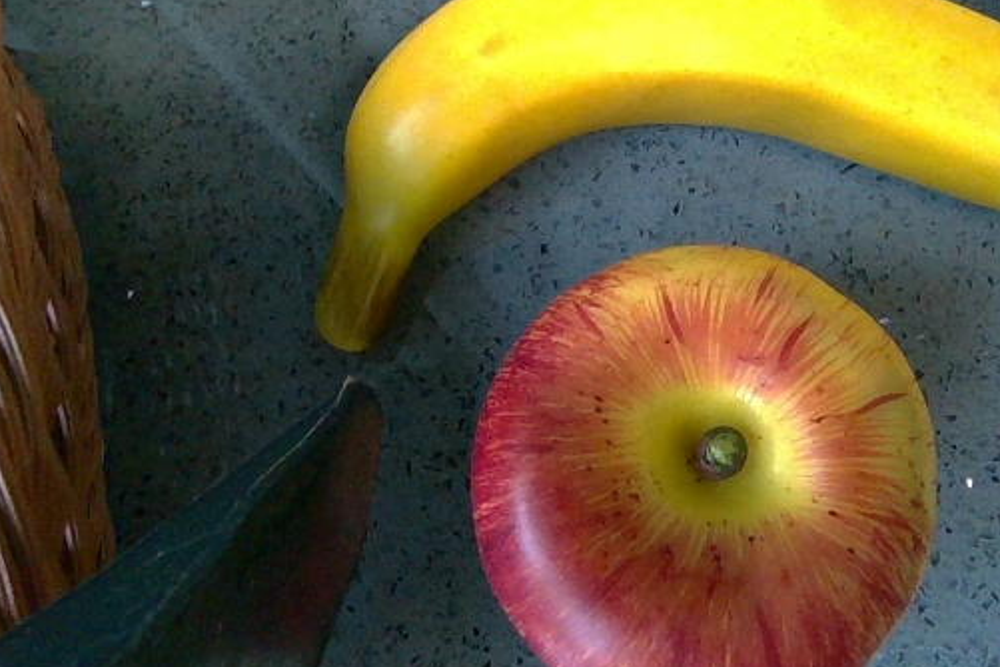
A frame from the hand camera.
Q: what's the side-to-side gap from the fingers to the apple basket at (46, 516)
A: 3.7 inches to the left
